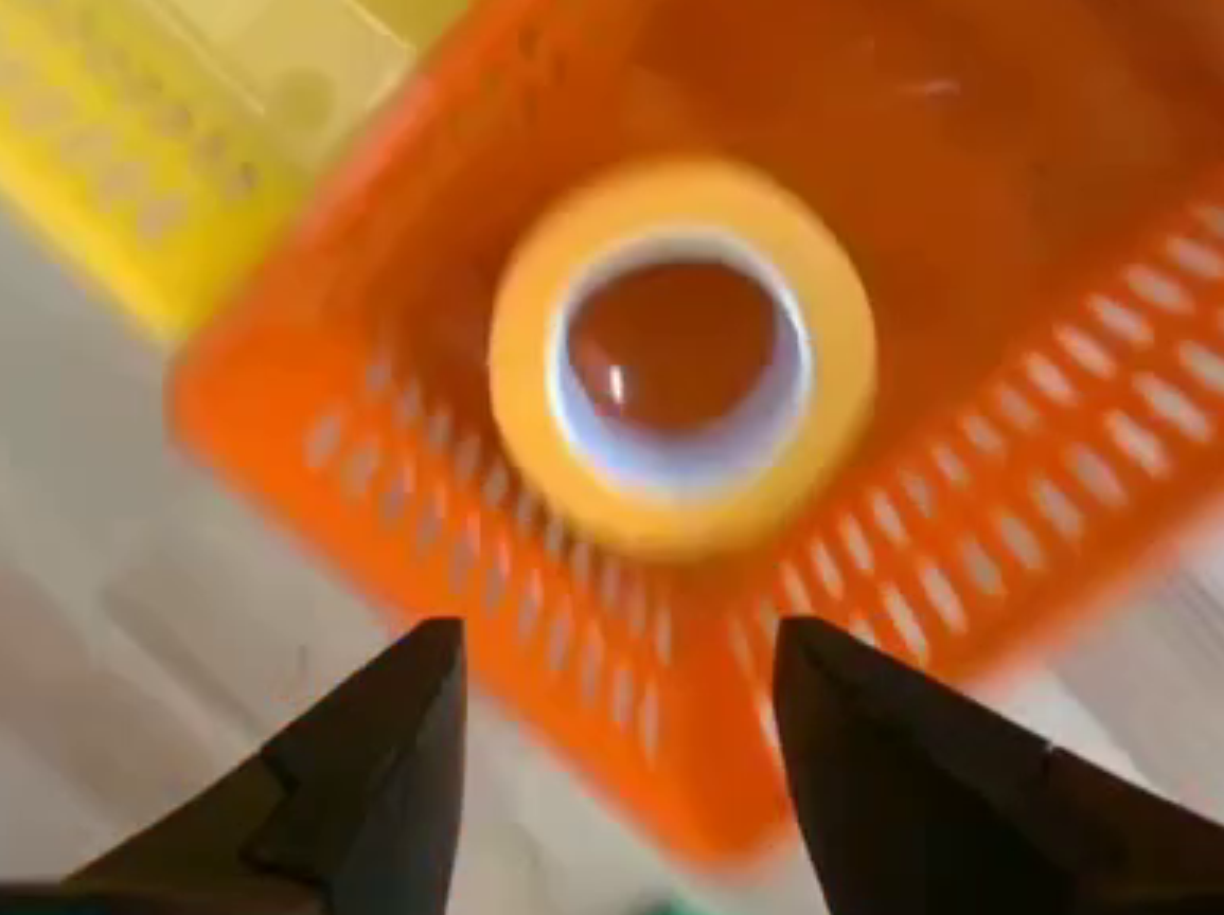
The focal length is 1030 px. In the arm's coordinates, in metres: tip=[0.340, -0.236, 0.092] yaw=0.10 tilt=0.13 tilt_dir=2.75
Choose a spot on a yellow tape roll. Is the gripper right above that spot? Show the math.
Yellow tape roll: pixel (678, 497)
Going straight down, the gripper lands at: (649, 479)
Gap right in the image ≈ 0.005 m
Gap up in the image ≈ -0.002 m
Image right, in the arm's axes = (cos(yaw), sin(yaw)) = (cos(0.10), sin(0.10)) = (0.995, 0.100)
Image up, in the arm's axes = (-sin(yaw), cos(yaw)) = (-0.100, 0.995)
Move = gap right × image right + gap up × image up = 0.005 × (0.995, 0.100) + (-0.002) × (-0.100, 0.995) = (0.005, -0.001) m
New position = tip + move = (0.340, -0.236) + (0.005, -0.001) = (0.345, -0.237) m
Distance to move = √(0.005² + (-0.001)²) = 0.005 m
Lined up (within 0.02 m)? 0.005 < 0.02, so yes
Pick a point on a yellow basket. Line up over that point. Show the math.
Yellow basket: pixel (141, 55)
Going straight down, the gripper lands at: (649, 479)
Gap right in the image ≈ -0.087 m
Gap up in the image ≈ 0.067 m
Image right, in the arm's axes = (cos(yaw), sin(yaw)) = (cos(0.10), sin(0.10)) = (0.995, 0.100)
Image up, in the arm's axes = (-sin(yaw), cos(yaw)) = (-0.100, 0.995)
Move = gap right × image right + gap up × image up = -0.087 × (0.995, 0.100) + 0.067 × (-0.100, 0.995) = (-0.093, 0.058) m
New position = tip + move = (0.340, -0.236) + (-0.093, 0.058) = (0.247, -0.178) m
Distance to move = √((-0.093)² + 0.058²) = 0.110 m
Lined up to begin with (within 0.02 m)? 0.110 ≥ 0.02, so no
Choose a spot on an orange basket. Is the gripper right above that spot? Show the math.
Orange basket: pixel (1142, 125)
Going straight down, the gripper lands at: (649, 479)
Gap right in the image ≈ 0.077 m
Gap up in the image ≈ 0.058 m
Image right, in the arm's axes = (cos(yaw), sin(yaw)) = (cos(0.10), sin(0.10)) = (0.995, 0.100)
Image up, in the arm's axes = (-sin(yaw), cos(yaw)) = (-0.100, 0.995)
Move = gap right × image right + gap up × image up = 0.077 × (0.995, 0.100) + 0.058 × (-0.100, 0.995) = (0.071, 0.065) m
New position = tip + move = (0.340, -0.236) + (0.071, 0.065) = (0.411, -0.171) m
Distance to move = √(0.071² + 0.065²) = 0.096 m
Lined up (within 0.02 m)? 0.096 ≥ 0.02, so no
